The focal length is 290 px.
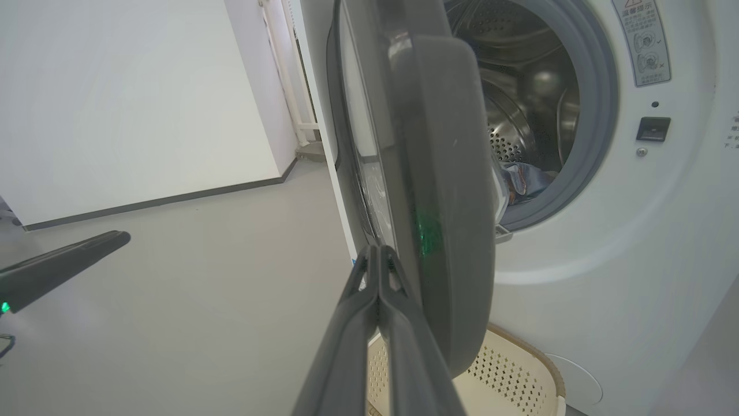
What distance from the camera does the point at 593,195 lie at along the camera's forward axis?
1.017 ft

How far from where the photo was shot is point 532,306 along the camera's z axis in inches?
16.49

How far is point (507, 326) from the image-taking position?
0.470 metres

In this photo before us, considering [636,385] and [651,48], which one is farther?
[636,385]

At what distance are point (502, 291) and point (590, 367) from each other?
0.511 ft

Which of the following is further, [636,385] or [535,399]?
[535,399]

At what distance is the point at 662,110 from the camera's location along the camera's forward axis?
0.783ft

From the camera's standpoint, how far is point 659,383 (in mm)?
328

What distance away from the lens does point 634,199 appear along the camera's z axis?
0.931 feet

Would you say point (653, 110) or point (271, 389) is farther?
point (271, 389)

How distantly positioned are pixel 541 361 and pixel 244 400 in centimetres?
58.6

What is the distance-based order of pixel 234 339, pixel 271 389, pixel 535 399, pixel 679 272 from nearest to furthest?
pixel 679 272 < pixel 535 399 < pixel 271 389 < pixel 234 339

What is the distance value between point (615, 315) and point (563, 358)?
121mm

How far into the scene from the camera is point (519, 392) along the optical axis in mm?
480

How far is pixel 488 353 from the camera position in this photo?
0.507 m

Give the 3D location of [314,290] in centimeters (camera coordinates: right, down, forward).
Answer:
(-16.1, 18.7, 87.7)

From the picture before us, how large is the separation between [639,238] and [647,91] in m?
0.147

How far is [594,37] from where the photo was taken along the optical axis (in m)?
0.249

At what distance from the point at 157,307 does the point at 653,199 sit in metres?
1.229

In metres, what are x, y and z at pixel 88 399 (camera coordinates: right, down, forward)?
(-0.672, 0.411, 0.652)

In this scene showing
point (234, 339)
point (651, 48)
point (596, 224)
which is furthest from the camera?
point (234, 339)

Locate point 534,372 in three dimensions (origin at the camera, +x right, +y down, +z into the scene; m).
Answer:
(0.270, 0.227, 0.443)

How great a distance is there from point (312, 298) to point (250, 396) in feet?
0.986
